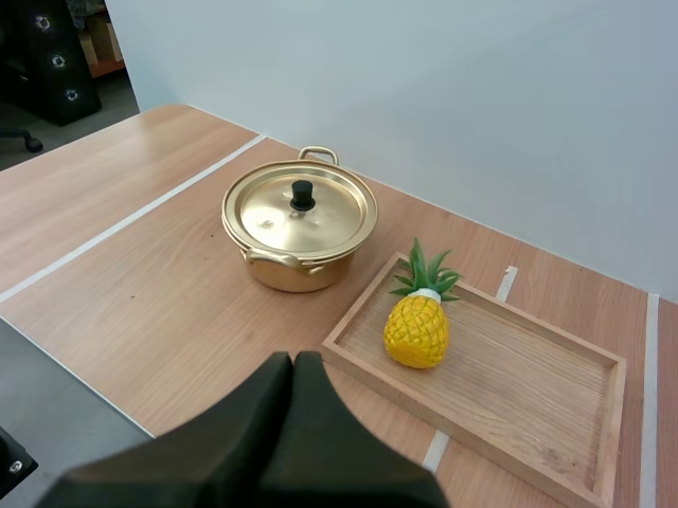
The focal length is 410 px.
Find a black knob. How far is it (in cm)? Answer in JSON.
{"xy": [302, 201], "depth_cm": 44.2}
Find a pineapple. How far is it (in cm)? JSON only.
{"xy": [417, 328], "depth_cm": 36.4}
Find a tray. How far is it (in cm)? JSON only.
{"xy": [521, 391], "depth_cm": 39.0}
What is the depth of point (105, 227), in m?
0.515
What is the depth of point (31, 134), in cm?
187.3
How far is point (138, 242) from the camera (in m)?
0.500
